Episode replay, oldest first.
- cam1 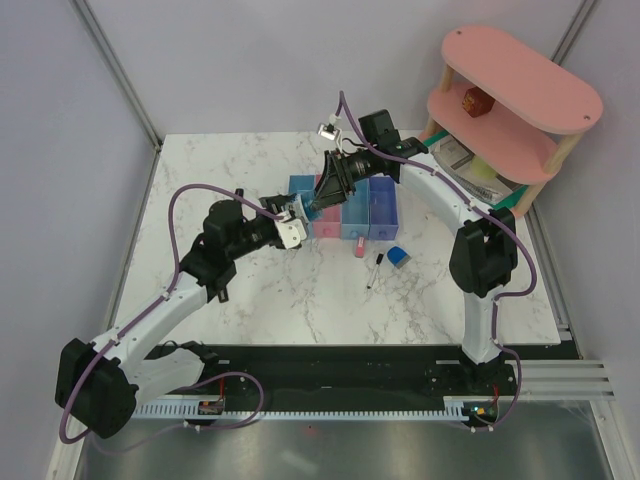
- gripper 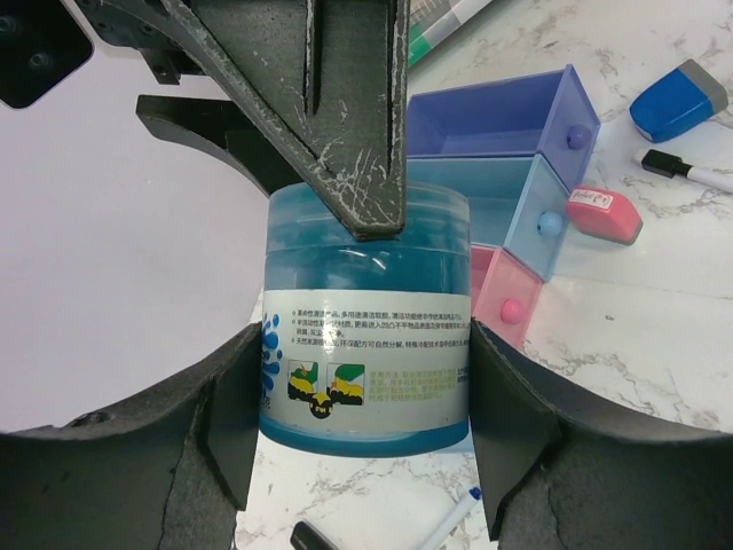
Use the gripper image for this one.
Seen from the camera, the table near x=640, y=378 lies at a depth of 0.302 metres.
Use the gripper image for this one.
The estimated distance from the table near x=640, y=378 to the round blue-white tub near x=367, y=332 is 0.270 metres.
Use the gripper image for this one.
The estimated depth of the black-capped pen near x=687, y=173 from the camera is 0.319 metres.
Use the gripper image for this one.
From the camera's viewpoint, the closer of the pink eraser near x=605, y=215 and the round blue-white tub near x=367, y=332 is the round blue-white tub.
